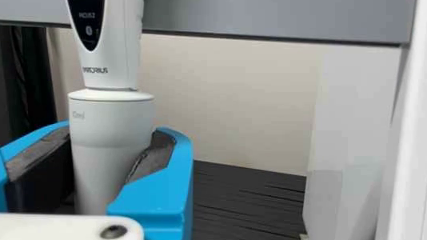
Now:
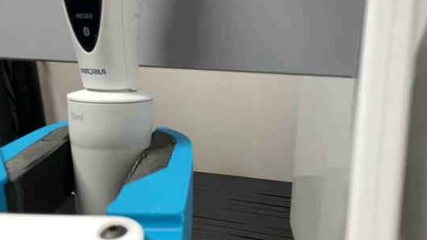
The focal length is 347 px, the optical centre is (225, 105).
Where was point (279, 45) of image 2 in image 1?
[316, 8]
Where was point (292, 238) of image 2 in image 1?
[304, 232]
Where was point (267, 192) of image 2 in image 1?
[277, 184]
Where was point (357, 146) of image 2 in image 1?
[406, 125]
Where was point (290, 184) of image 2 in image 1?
[304, 178]
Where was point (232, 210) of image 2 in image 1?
[241, 201]
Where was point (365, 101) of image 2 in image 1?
[418, 73]
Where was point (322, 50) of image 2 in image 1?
[368, 13]
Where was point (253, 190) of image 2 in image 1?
[263, 181]
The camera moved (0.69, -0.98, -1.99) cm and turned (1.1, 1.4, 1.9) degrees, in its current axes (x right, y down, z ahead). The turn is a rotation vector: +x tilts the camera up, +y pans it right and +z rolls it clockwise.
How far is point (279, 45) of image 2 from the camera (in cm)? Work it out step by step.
In image 1: (316, 8)
Lens distortion: small
Without the rotation = (316, 8) rotated by (-1.1, -1.4, -1.9) degrees = (303, 13)
Parallax in y = 13 - 45 = -32 px
Pixels from centre = 13 - 105 = -92 px
Depth = (focal length × move down - pixels from centre × move ahead) / parallax = (347 × (-0.98) - (-92) × (-1.99)) / (-32) = (-340.06 - 183.08) / (-32) = -523.14 / (-32) = 16.3 cm
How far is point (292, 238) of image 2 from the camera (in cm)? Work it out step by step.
In image 1: (304, 232)
Lens distortion: small
Without the rotation = (304, 232) rotated by (-1.1, -1.4, -1.9) degrees = (300, 236)
Parallax in x = 300 - 292 = 8 px, too small to triangulate
Depth by eye ≈ 57.0 cm
